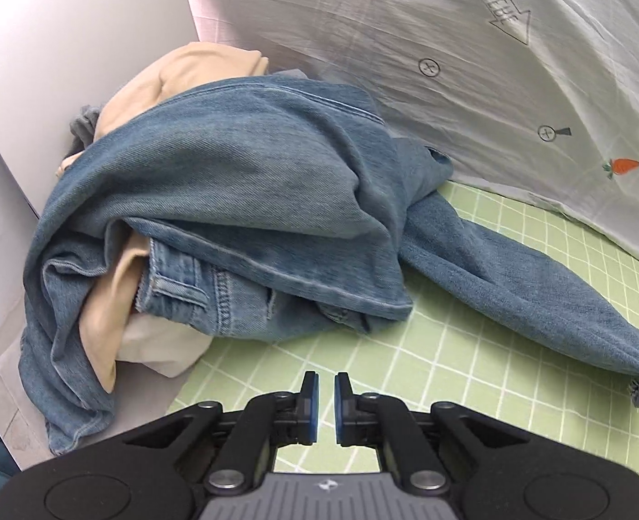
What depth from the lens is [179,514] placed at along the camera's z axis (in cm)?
4.2

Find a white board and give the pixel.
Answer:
[54, 58]

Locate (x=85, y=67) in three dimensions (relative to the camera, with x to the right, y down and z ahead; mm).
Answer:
(-378, -328, 392)

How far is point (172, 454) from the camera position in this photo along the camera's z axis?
6.0 centimetres

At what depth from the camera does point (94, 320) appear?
226 mm

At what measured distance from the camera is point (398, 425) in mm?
78

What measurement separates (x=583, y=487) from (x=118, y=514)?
0.087 meters

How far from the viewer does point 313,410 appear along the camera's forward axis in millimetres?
96

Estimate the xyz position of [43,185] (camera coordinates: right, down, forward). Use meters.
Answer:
(-0.428, -0.130, 0.391)

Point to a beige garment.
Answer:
(181, 77)

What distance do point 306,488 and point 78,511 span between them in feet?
0.146

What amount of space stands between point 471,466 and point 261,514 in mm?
44

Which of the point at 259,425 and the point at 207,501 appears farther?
the point at 259,425

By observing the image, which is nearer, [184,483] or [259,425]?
[184,483]

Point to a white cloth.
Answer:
[158, 336]

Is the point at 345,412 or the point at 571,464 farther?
the point at 345,412

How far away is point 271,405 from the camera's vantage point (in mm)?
91

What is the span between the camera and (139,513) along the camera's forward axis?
0.131ft

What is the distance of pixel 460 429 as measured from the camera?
72mm
